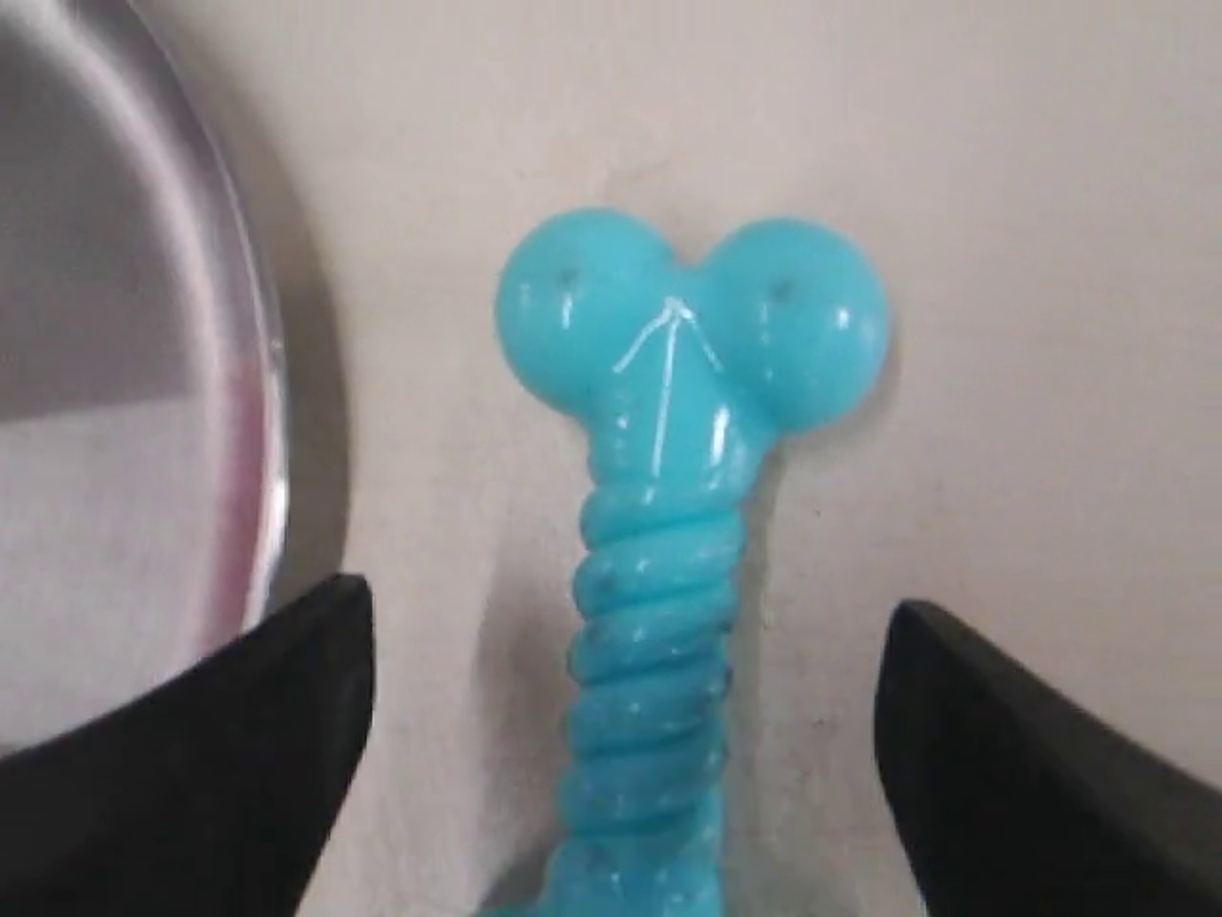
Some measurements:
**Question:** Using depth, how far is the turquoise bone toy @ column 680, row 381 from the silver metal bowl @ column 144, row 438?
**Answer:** It comes to 10.5 cm.

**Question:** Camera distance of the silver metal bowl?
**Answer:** Approximately 17.6 cm.

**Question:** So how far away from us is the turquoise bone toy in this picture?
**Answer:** Around 13.8 cm.

